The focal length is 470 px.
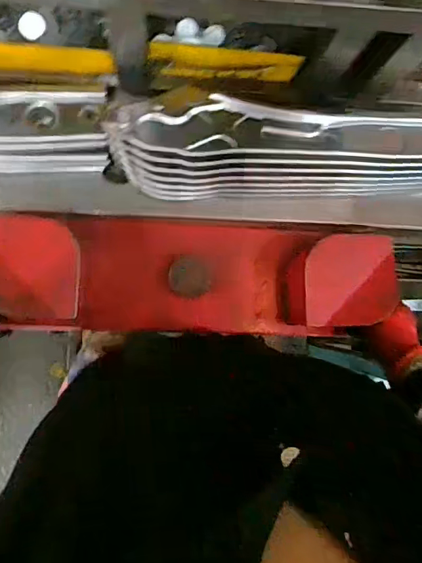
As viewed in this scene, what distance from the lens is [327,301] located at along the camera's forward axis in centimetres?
65.8

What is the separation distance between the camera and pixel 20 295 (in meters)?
0.616

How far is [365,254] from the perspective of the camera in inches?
25.14

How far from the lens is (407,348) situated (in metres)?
0.595

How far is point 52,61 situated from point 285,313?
462 millimetres

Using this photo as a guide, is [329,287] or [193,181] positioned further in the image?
[329,287]

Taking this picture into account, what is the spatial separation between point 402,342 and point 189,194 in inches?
12.97

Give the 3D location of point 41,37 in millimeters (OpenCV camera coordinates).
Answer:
(-214, -308, 564)

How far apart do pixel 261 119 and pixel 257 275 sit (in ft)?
0.739

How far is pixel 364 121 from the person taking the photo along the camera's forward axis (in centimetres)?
60.3

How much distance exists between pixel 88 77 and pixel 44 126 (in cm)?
8.8

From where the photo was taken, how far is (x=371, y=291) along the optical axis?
24.95 inches

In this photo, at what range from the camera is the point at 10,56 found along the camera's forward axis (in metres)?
0.567

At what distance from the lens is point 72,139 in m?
0.603

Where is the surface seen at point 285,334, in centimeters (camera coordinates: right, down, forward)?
(10.5, 7.3, 67.7)

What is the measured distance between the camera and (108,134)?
0.570 meters

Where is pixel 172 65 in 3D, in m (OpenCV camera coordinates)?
(-0.049, -0.280, 0.587)

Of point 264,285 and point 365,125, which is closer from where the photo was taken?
point 365,125

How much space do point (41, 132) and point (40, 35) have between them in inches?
4.73

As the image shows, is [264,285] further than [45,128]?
Yes

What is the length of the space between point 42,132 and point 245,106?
0.269m
